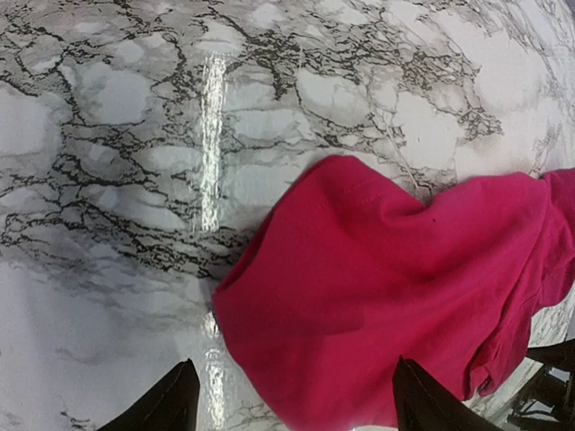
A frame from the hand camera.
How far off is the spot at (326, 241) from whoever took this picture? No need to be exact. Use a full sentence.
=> The spot at (326, 241) appears at a camera distance of 5 inches.
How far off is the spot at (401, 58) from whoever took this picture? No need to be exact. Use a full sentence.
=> The spot at (401, 58) appears at a camera distance of 6 inches.
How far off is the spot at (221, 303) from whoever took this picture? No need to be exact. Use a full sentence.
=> The spot at (221, 303) appears at a camera distance of 5 inches.
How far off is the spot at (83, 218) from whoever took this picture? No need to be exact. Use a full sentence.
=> The spot at (83, 218) appears at a camera distance of 4 inches.
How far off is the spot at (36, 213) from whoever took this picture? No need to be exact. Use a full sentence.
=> The spot at (36, 213) appears at a camera distance of 3 inches.
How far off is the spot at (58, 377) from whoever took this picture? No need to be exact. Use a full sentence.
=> The spot at (58, 377) appears at a camera distance of 4 inches.
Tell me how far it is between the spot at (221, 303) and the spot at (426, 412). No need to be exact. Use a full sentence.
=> The spot at (426, 412) lies at a distance from the spot at (221, 303) of about 3 inches.
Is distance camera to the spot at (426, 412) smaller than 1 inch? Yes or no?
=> no
